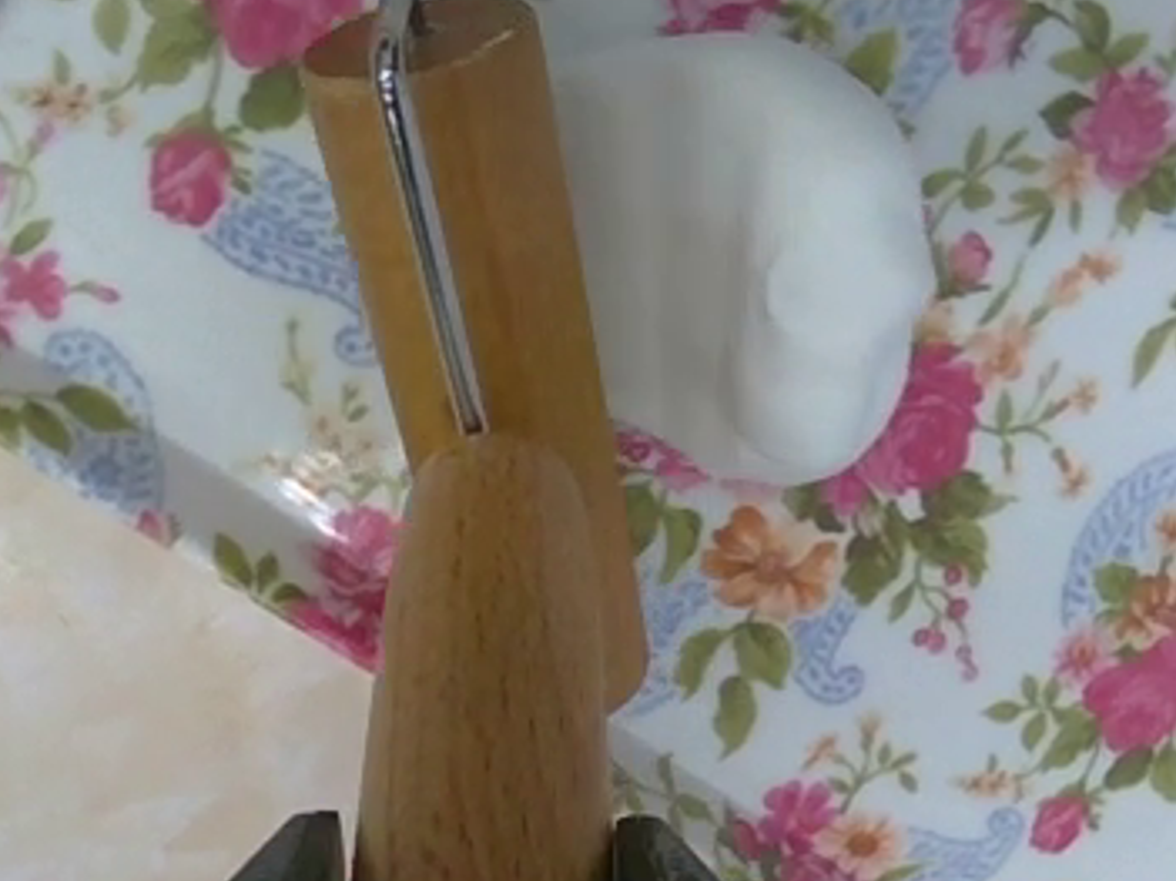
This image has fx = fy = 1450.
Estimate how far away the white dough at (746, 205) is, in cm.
21.4
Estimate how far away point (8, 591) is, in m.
0.237
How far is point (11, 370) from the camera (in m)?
0.216
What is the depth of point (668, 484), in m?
0.246
